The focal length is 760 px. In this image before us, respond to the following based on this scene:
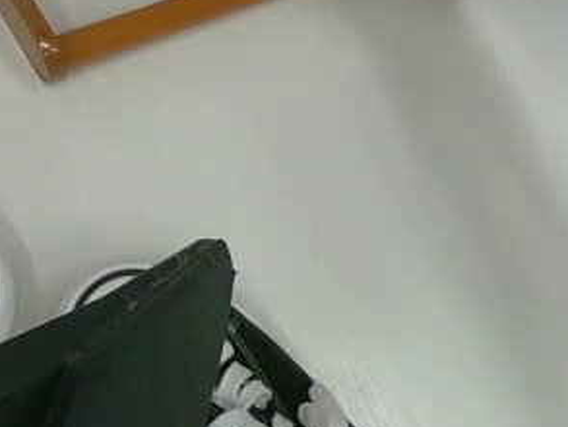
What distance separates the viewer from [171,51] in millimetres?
499

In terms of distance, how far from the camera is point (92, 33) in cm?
46.6

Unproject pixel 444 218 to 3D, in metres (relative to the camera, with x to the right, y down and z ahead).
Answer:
(0.108, 0.003, 0.501)

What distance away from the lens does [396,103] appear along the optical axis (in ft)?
1.720

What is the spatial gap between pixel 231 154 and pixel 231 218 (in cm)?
4.2

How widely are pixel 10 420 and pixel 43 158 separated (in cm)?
39.9

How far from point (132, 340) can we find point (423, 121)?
0.443 meters

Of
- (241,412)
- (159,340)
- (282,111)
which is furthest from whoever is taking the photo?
(282,111)

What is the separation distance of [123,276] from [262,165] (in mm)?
120

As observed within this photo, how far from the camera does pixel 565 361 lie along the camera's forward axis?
0.483 metres

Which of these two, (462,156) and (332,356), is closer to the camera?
(332,356)

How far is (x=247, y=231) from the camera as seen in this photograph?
0.468 meters

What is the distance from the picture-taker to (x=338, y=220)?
1.586 ft

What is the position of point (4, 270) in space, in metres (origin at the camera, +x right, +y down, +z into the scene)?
(-0.136, 0.027, 0.405)

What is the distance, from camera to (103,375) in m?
0.097

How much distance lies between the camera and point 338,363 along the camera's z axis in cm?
45.1

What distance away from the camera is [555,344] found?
486 mm

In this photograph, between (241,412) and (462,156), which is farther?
(462,156)

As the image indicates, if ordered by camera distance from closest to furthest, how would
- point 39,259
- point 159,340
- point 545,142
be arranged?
point 159,340 < point 39,259 < point 545,142

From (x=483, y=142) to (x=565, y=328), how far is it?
141 millimetres

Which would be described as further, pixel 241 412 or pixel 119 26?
pixel 119 26

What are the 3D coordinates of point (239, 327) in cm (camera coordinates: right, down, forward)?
(-2.2, 5.9, 41.5)

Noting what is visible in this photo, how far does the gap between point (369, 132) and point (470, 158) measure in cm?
7.5
